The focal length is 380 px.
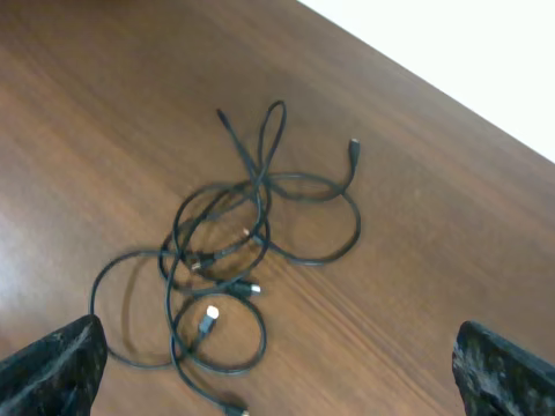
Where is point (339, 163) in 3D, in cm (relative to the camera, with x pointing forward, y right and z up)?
(54.4, 9.0, 6.5)

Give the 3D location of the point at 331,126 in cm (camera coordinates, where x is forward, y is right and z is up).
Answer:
(57.2, 8.2, 12.4)

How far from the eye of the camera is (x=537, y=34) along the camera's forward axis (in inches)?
18.52

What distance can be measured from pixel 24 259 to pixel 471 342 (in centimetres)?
51.1

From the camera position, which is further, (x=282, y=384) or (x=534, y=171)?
(x=534, y=171)

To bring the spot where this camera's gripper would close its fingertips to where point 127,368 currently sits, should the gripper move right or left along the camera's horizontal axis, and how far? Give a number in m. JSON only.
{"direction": "left", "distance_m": 0.166}

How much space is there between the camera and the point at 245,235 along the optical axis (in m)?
0.487

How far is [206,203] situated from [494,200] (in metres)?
0.410

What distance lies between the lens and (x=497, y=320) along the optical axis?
0.462m

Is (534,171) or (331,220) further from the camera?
(534,171)

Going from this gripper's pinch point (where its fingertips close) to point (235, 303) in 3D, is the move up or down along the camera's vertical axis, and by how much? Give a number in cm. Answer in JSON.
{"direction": "down", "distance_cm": 8.0}

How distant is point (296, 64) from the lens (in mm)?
622

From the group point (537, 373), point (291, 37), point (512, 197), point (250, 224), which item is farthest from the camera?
point (291, 37)

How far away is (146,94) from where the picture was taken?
0.573 metres

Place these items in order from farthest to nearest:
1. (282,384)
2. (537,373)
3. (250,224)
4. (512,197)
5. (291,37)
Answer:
(291,37) → (512,197) → (250,224) → (282,384) → (537,373)

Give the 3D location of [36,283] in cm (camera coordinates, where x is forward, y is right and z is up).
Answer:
(44.5, -28.4, -8.9)

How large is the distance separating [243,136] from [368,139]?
188 mm

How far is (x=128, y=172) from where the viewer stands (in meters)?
0.515

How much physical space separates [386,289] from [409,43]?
39.9cm

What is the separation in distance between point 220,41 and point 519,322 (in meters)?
0.609

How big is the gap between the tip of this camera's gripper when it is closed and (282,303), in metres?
0.368

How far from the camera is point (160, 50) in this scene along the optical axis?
614mm

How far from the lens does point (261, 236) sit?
1.597ft

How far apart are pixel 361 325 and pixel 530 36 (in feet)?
1.415

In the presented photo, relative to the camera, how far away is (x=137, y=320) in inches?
17.13

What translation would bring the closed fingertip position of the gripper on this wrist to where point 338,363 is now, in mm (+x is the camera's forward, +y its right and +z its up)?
(334, 68, -144)

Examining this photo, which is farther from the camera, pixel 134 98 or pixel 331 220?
pixel 134 98
